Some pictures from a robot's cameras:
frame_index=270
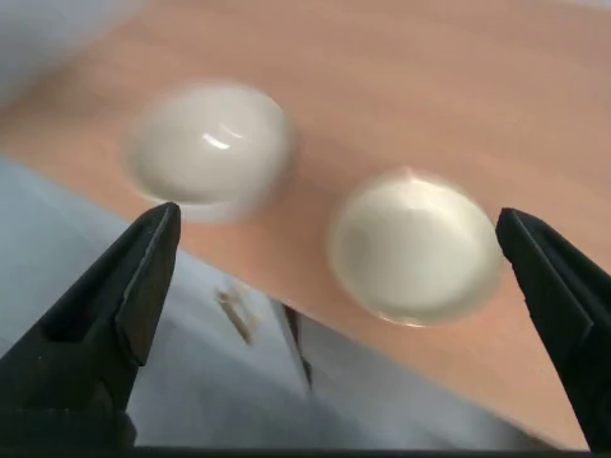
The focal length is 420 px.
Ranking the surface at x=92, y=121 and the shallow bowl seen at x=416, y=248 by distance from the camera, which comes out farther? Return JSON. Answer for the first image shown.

{"value": "surface at x=92, y=121"}

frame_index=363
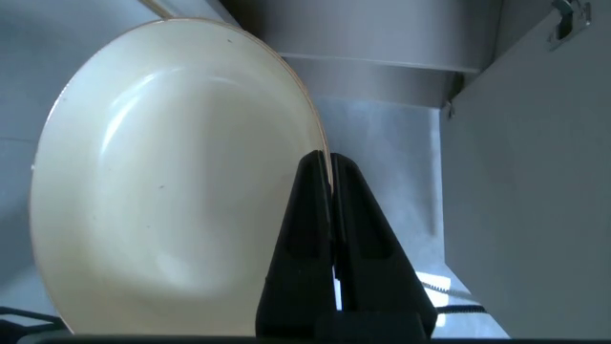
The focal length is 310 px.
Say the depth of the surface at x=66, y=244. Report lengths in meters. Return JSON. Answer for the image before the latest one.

{"value_m": 0.798}

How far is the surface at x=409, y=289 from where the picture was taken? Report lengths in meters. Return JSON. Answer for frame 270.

{"value_m": 0.354}

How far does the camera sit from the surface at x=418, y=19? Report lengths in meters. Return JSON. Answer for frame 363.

{"value_m": 0.496}

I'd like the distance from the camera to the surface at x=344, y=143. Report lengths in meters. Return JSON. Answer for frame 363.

{"value_m": 0.902}

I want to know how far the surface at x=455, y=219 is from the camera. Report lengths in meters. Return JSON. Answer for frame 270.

{"value_m": 0.382}

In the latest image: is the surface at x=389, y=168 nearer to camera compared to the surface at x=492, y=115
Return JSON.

{"value": false}

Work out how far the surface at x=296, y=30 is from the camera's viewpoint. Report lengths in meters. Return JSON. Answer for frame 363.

{"value_m": 0.531}

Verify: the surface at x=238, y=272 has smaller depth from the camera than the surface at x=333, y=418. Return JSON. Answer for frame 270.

{"value": true}

